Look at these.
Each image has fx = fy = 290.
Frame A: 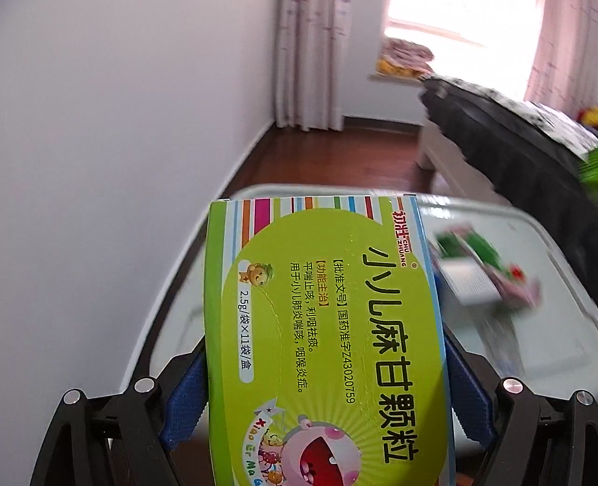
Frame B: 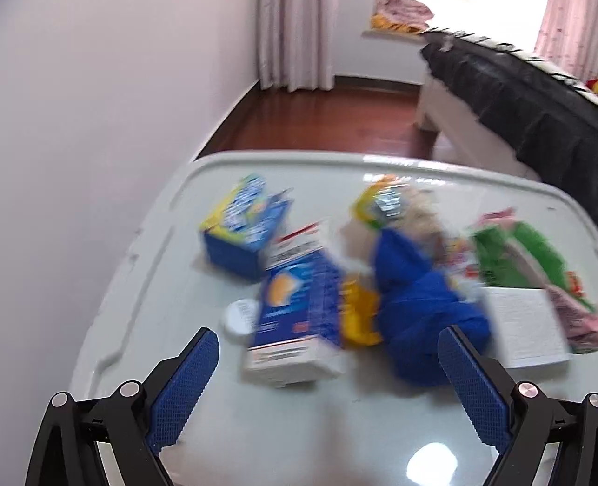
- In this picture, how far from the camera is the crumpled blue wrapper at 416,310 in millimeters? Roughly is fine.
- 155 millimetres
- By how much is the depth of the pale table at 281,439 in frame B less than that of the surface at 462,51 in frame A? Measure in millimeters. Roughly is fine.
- 1572 millimetres
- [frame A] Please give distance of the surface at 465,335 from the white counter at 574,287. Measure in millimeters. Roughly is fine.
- 281 millimetres
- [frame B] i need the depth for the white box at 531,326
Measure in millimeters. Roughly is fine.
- 131 millimetres
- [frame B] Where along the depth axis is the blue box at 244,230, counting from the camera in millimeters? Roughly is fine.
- 218 millimetres
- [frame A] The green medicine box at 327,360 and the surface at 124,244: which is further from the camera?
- The surface at 124,244
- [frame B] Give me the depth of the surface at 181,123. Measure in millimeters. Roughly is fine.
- 800 millimetres
